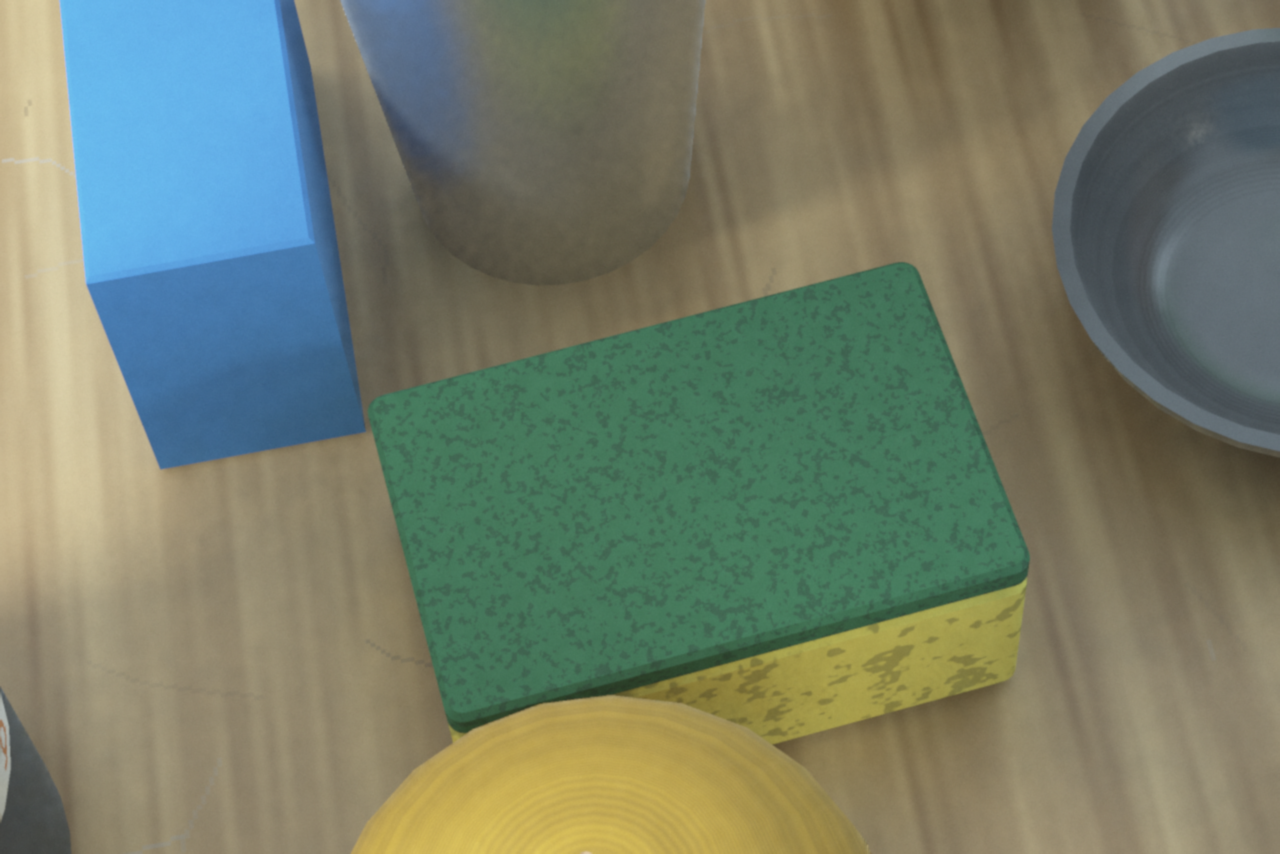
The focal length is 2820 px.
Which is nearer in depth, the sponge at (713, 517) or pixel (1221, 84)?
sponge at (713, 517)
please estimate depth for the box at (210, 223)
[cm]
43.8
what is distance between the sponge at (713, 517) and pixel (73, 192)
[cm]
15.5
What distance is there between pixel (864, 430) and the box at (210, 223)? [cm]
10.6
Please tell me the depth of pixel (864, 430) as seen from the camera. [cm]
43.4
In three-dimensional space, how far apart are pixel (1221, 84) and pixel (1274, 183)? [cm]
2.0
How far from pixel (1061, 479) is pixel (473, 195)? [cm]
11.0
